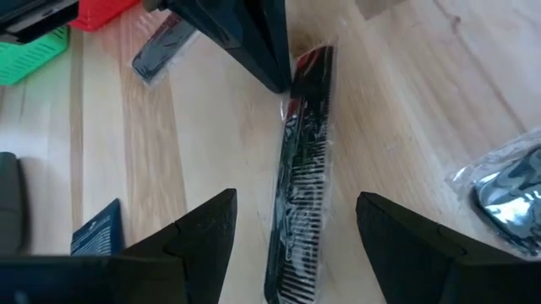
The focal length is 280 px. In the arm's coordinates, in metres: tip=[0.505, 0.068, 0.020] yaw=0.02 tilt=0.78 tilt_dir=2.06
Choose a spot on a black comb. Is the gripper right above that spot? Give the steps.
Black comb: pixel (293, 250)
Spot straight below the gripper: (313, 206)
Gap right in the image: about -0.010 m
Gap up in the image: about -0.020 m
Image right, in the arm's axes = (cos(yaw), sin(yaw)) = (cos(0.02), sin(0.02)) = (1.000, 0.020)
Image up, in the arm's axes = (-sin(yaw), cos(yaw)) = (-0.020, 1.000)
Move = gap right * image right + gap up * image up = -0.010 * (1.000, 0.020) + (-0.020) * (-0.020, 1.000) = (-0.010, -0.020) m
Goal = tip + move = (0.505, 0.068) + (-0.010, -0.020) = (0.495, 0.048) m
Distance to move = sqrt((-0.010)^2 + (-0.020)^2) = 0.022 m
Lined up (within 0.02 m)? 0.022 >= 0.02, so no
